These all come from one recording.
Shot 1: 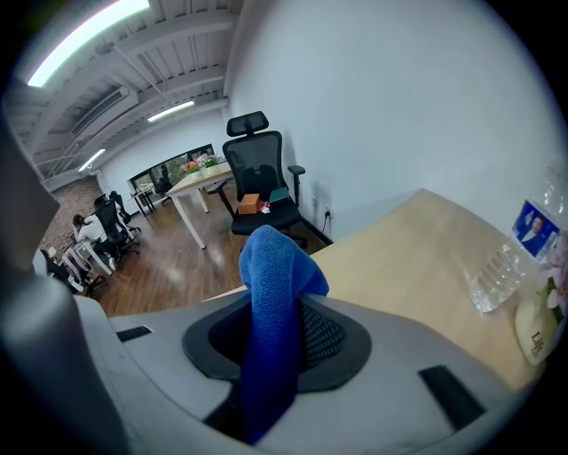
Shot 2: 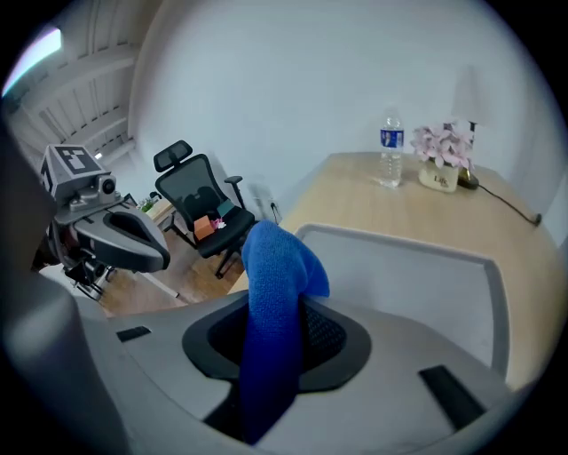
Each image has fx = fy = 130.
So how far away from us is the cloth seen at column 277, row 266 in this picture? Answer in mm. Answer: 92 millimetres
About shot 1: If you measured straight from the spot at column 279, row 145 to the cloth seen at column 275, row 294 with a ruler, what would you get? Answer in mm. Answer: 1214 millimetres
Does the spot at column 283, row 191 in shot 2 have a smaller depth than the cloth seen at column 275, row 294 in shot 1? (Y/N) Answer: N
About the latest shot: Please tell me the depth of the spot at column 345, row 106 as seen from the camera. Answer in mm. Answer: 494 millimetres
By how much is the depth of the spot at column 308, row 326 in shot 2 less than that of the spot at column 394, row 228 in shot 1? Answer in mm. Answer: 157 millimetres
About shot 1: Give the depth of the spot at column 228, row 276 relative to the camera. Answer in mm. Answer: 1110 millimetres
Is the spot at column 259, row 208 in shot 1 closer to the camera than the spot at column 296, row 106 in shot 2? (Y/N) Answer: N
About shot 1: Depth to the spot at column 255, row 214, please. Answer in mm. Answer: 1004 millimetres
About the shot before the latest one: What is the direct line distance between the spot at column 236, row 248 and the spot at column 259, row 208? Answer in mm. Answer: 597 millimetres
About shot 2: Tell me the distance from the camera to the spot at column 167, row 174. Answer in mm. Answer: 905 millimetres
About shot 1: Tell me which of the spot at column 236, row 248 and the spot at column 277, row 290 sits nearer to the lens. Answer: The spot at column 277, row 290
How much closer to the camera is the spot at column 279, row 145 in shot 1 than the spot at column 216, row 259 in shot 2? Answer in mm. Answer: 359 millimetres
